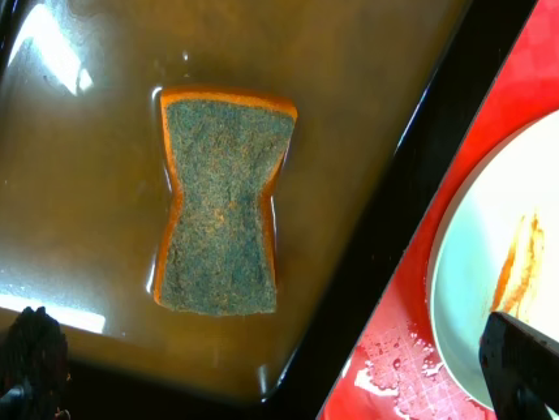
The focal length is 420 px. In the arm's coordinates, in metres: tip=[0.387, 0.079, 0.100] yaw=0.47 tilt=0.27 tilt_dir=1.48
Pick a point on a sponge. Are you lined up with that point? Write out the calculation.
Sponge: pixel (222, 205)
Spot straight below the gripper: (242, 224)
Error right in the picture ≈ -0.008 m
Error up in the picture ≈ 0.009 m
Picture right, in the arm's axes = (cos(yaw), sin(yaw)) = (cos(0.47), sin(0.47)) = (0.892, 0.453)
Picture up, in the arm's axes = (-sin(yaw), cos(yaw)) = (-0.453, 0.892)
Move = error right × picture right + error up × picture up = -0.008 × (0.892, 0.453) + 0.009 × (-0.453, 0.892) = (-0.011, 0.004) m
Goal = tip + move = (0.387, 0.079) + (-0.011, 0.004) = (0.376, 0.083) m
Distance to move = √((-0.011)² + 0.004²) = 0.012 m
Lined up (within 0.02 m)? 0.012 < 0.02, so yes
